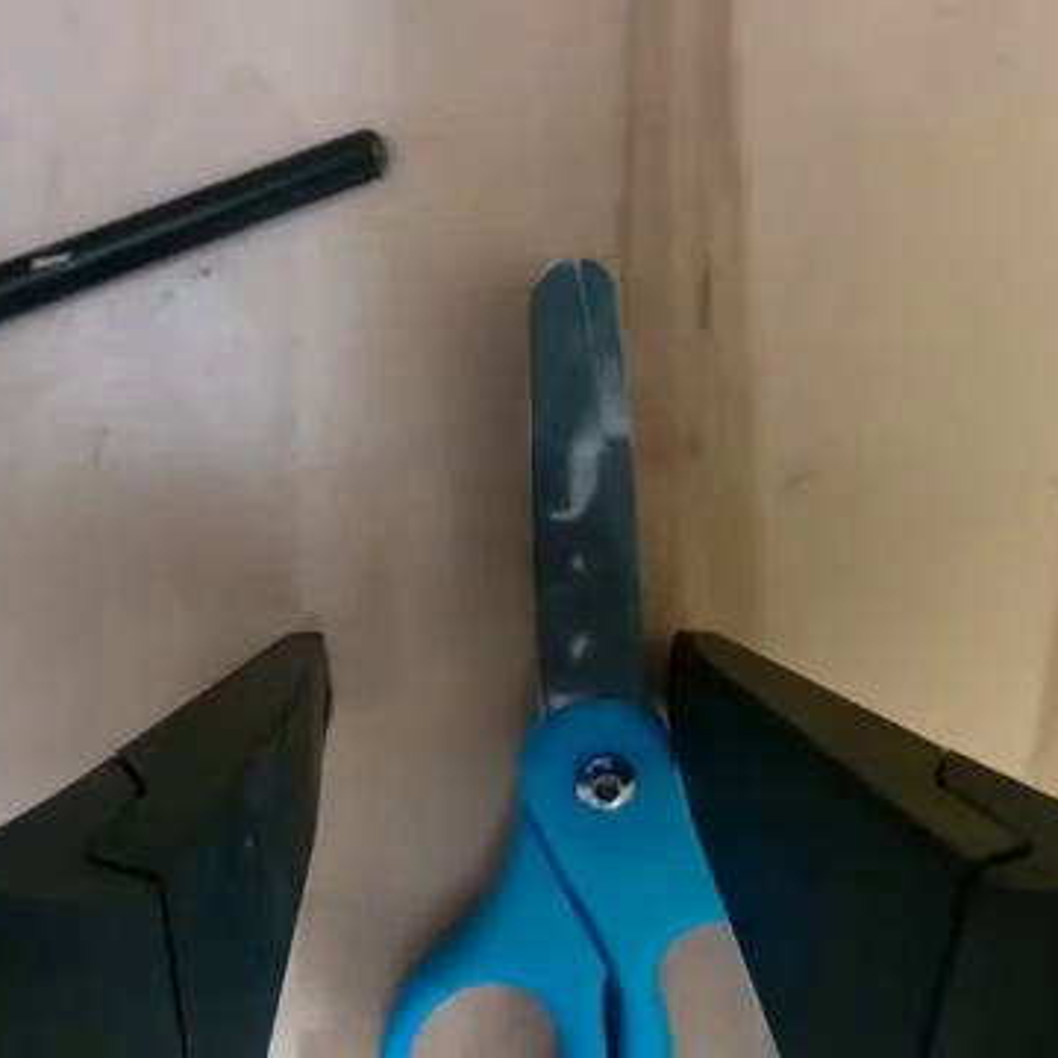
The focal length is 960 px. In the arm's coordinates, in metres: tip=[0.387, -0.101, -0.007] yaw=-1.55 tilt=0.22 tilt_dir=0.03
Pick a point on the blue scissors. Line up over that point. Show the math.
Blue scissors: pixel (586, 912)
Where the gripper would land: (520, 689)
Error right in the image ≈ 0.006 m
Error up in the image ≈ -0.024 m
Image right, in the arm's axes = (cos(yaw), sin(yaw)) = (cos(-1.55), sin(-1.55)) = (0.021, -1.000)
Image up, in the arm's axes = (-sin(yaw), cos(yaw)) = (1.000, 0.021)
Move = error right × image right + error up × image up = 0.006 × (0.021, -1.000) + (-0.024) × (1.000, 0.021) = (-0.024, -0.007) m
New position = tip + move = (0.387, -0.101) + (-0.024, -0.007) = (0.363, -0.108) m
Length of the move = √((-0.024)² + (-0.007)²) = 0.025 m
Lined up before moving (within 0.02 m)? 0.025 ≥ 0.02, so no
